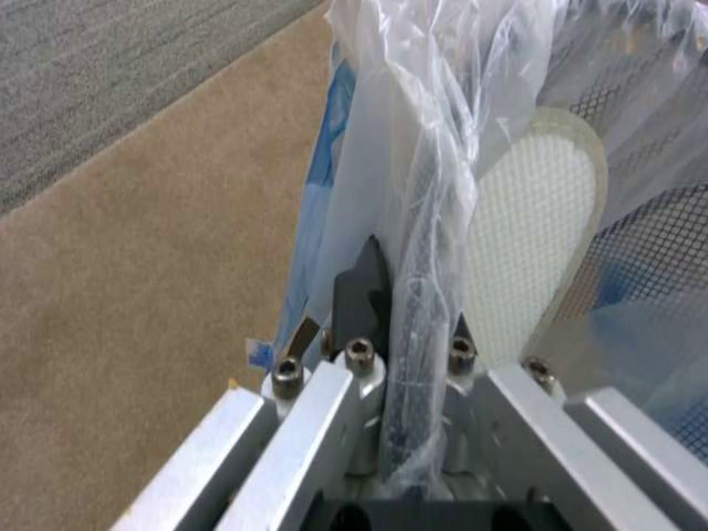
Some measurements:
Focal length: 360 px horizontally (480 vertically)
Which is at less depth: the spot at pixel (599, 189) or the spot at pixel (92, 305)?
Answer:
the spot at pixel (599, 189)
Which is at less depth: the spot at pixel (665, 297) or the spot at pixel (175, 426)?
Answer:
the spot at pixel (665, 297)
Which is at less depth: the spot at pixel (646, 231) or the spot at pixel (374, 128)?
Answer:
the spot at pixel (374, 128)
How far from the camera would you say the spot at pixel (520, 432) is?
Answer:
0.074 m
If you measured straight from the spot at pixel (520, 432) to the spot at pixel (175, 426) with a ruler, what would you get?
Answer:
0.458 m
